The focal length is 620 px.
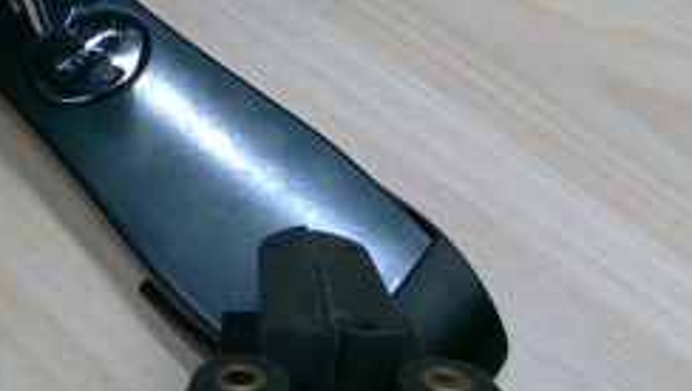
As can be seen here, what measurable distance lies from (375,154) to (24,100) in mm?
81

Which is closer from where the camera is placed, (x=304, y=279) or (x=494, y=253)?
(x=304, y=279)

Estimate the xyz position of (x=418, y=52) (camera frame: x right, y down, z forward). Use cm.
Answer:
(1.8, -3.7, 16.8)

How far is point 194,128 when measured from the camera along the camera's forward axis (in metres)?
0.128

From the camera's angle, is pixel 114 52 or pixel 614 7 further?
pixel 614 7

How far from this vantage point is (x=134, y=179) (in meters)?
0.121

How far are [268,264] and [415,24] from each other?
0.342 ft

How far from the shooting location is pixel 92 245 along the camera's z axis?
0.129 m

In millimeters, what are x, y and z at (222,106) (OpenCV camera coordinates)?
(-27, -19, 131)

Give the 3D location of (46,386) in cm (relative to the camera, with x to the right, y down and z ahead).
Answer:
(-5.9, 3.8, 11.3)

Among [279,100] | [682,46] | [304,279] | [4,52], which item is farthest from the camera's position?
[682,46]

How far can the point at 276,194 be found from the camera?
0.402 ft

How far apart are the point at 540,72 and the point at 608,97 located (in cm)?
1.8

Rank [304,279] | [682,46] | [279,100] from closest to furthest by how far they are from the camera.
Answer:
[304,279] → [279,100] → [682,46]

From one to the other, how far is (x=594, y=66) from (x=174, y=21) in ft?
0.362

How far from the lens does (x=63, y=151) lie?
0.401 ft

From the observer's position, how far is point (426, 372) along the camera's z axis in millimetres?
72

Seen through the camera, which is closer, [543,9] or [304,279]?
[304,279]

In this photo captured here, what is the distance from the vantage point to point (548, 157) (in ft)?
0.517

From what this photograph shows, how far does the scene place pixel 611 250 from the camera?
5.79 inches

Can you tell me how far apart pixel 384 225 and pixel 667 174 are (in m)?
0.079

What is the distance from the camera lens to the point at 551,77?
170mm
